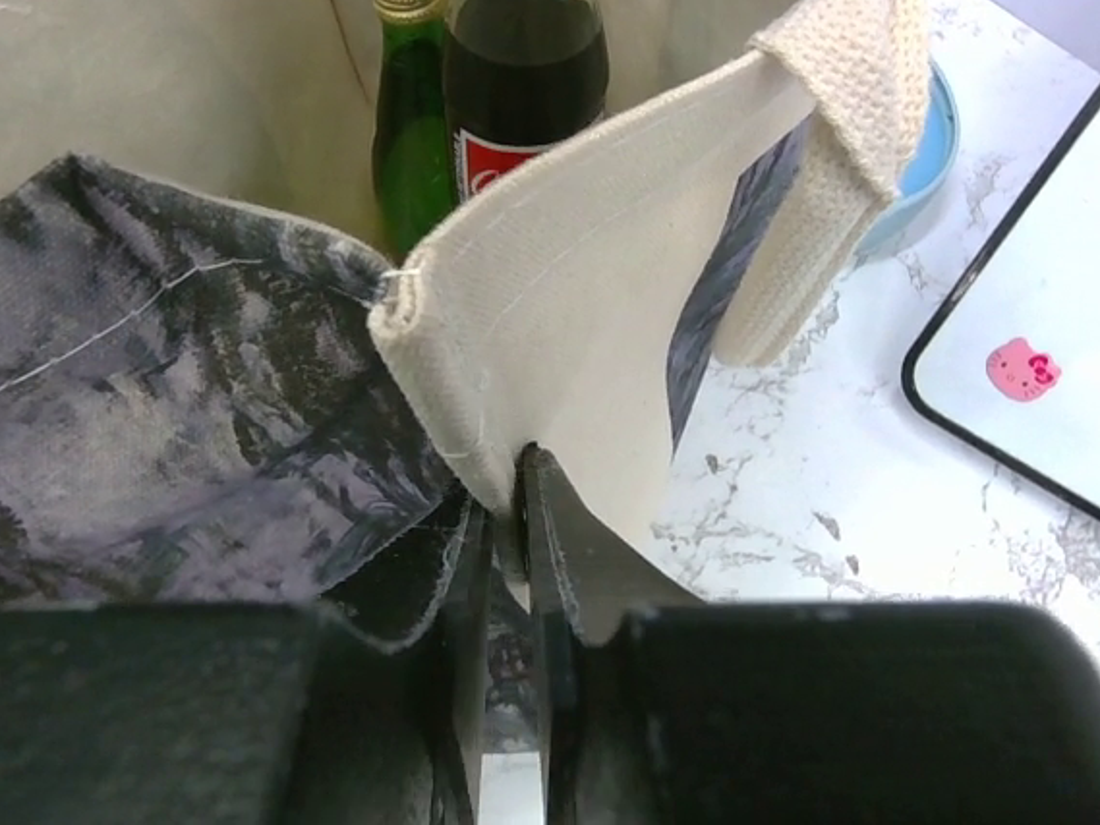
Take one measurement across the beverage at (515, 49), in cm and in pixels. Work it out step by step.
Physical span ≈ 5.4 cm
Edge pixels: (447, 49), (606, 49)
Apparent span = 606 - 447 = 159 px
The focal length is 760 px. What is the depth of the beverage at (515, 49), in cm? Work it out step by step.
Distance = focal length * physical span / apparent span = 760 * 5.4 / 159 = 25.8 cm
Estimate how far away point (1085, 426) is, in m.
0.341
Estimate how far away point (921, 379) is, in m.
0.371
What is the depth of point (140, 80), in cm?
27.8
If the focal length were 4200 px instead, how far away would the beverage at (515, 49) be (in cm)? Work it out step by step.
Distance = focal length * physical span / apparent span = 4200 * 5.4 / 159 = 142.6 cm
